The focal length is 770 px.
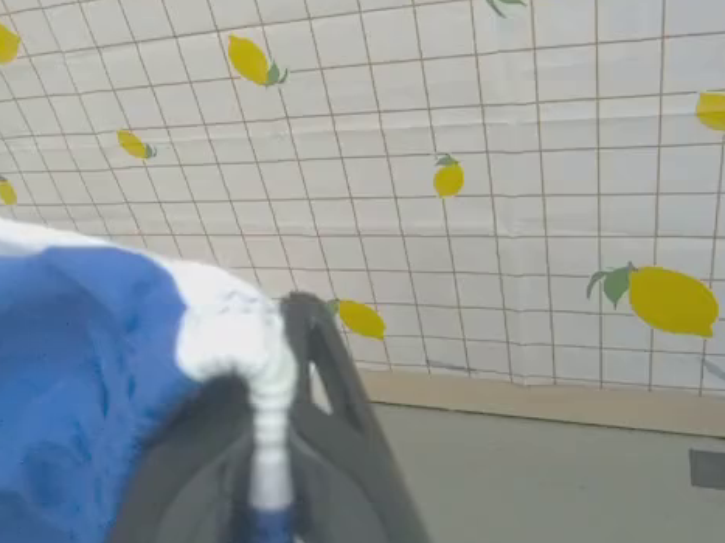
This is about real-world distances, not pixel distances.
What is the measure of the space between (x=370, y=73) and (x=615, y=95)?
8.54 inches

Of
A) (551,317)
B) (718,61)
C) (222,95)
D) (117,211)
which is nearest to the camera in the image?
(718,61)

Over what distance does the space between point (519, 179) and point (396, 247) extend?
0.528 feet

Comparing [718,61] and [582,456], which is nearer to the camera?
[718,61]

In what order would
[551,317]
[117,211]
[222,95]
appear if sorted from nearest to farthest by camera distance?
[222,95] < [551,317] < [117,211]

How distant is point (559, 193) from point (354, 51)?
0.786 feet

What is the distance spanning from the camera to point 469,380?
97.1 centimetres

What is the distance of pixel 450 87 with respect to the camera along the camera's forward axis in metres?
0.73

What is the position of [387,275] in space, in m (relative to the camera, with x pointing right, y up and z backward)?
(0.028, -0.004, -0.898)

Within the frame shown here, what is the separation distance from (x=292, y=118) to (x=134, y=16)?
0.20 m

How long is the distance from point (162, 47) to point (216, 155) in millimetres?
136

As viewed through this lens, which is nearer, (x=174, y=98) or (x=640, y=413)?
(x=174, y=98)

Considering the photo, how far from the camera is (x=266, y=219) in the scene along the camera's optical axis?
2.929ft

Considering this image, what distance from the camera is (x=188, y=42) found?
0.77 m

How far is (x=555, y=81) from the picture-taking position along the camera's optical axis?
27.63 inches

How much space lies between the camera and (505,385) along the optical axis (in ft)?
3.14

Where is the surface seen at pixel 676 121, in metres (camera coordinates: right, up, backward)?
(0.267, 0.130, -0.701)

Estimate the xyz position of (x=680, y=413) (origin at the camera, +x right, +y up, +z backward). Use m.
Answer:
(0.344, -0.154, -0.906)

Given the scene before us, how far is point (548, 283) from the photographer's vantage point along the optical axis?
84.4cm

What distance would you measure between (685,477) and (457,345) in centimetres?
27.2

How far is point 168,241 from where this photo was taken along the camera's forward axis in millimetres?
957

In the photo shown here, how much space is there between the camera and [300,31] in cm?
72.9

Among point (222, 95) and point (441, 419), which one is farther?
point (441, 419)
